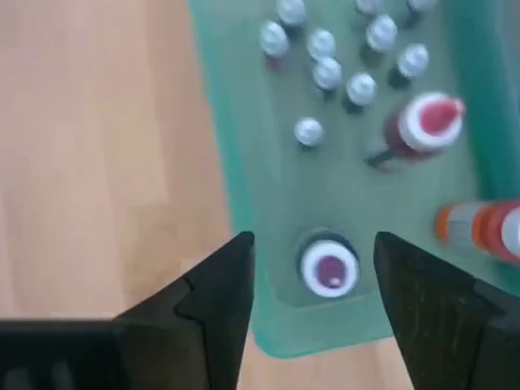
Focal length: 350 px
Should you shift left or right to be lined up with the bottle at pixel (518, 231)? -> Right
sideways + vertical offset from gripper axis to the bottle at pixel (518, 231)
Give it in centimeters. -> 10.8 cm to the right, 2.1 cm down
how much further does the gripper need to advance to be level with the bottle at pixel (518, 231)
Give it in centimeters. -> Roughly 5.8 cm
